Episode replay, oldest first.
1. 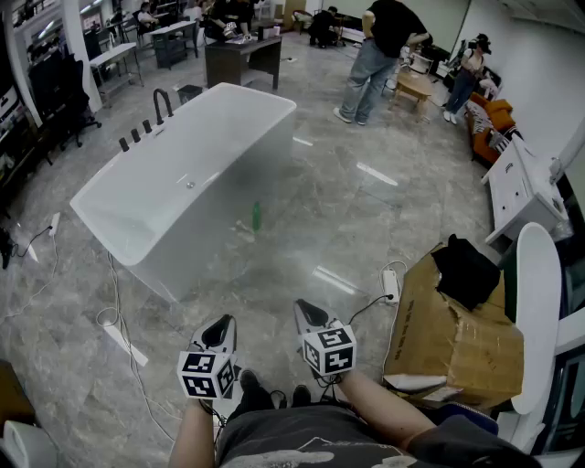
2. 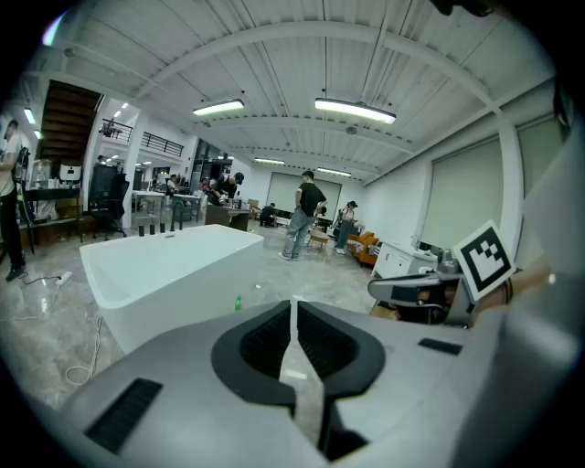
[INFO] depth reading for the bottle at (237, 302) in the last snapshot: 1.0 m
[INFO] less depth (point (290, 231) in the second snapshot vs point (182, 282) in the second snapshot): point (182, 282) in the second snapshot
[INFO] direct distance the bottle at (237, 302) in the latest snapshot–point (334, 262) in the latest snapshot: 2.5 m
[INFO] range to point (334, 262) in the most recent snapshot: 3.0 m
